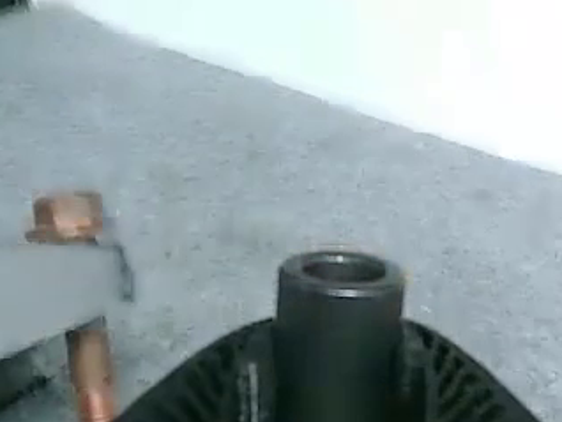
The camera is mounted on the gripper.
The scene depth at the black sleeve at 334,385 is 11.6 centimeters.
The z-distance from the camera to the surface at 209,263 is 39.4 centimeters.
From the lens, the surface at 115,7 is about 69.3 centimeters away.
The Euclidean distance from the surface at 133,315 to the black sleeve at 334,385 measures 25.3 centimeters.
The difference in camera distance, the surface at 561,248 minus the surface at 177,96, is -17.1 centimeters.
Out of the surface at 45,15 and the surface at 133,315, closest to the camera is the surface at 133,315.
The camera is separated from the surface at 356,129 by 53.5 centimeters.
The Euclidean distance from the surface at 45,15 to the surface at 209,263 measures 42.8 centimeters.
